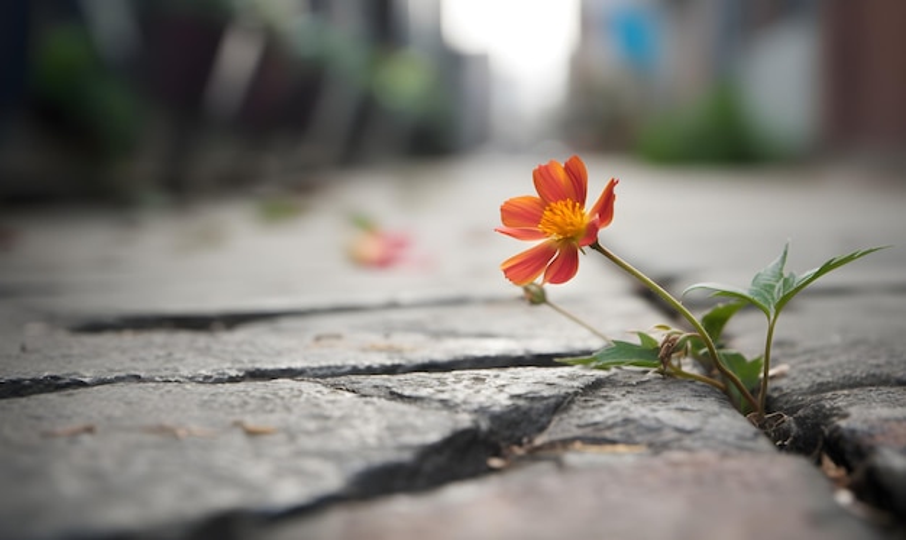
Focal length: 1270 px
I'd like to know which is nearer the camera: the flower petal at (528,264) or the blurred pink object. flower petal
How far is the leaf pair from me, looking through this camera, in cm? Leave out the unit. 44.5
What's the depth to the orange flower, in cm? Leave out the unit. 46.1
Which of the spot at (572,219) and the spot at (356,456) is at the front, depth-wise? spot at (356,456)
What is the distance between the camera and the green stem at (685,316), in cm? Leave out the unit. 43.7
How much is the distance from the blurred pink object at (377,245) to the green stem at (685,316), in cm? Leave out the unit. 44.9
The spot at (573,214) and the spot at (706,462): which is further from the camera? spot at (573,214)
